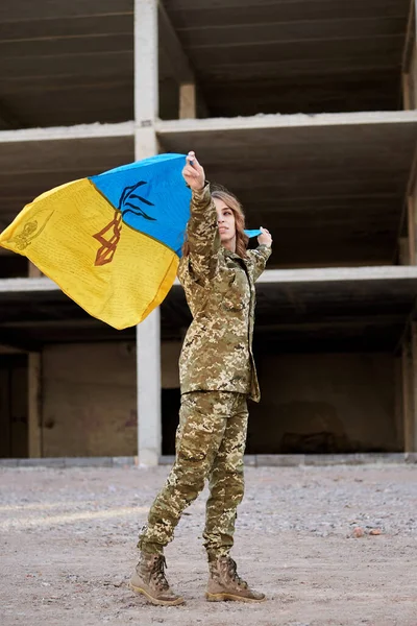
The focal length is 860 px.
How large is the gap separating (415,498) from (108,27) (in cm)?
1017

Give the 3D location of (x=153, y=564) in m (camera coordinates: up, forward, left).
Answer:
(-0.99, 3.40, 0.22)

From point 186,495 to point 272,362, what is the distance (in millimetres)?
18277

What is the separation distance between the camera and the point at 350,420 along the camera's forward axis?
20.7 m

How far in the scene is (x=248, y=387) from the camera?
3.48 metres

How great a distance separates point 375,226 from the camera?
61.2ft

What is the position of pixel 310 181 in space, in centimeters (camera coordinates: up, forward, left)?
(239, 1567, -184)

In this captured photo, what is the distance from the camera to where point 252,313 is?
3.63 meters

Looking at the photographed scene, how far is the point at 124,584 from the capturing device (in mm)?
3740

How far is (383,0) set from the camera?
44.4 ft

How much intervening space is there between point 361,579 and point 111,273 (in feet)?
5.78

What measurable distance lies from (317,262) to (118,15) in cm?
883

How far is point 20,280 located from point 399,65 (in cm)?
790

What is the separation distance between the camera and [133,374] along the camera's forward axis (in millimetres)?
20531

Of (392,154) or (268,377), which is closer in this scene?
(392,154)

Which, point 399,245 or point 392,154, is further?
point 399,245

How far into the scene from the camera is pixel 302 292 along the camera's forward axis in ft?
45.0

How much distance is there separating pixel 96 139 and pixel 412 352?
7.95 metres

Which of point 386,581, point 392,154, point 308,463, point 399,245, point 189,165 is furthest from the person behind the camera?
point 399,245

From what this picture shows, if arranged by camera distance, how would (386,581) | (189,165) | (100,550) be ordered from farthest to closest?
(100,550), (386,581), (189,165)

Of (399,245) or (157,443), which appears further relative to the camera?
(399,245)

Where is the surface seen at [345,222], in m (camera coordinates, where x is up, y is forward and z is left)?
(1.92, 18.36, -2.91)

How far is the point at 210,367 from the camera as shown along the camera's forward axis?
3387 mm
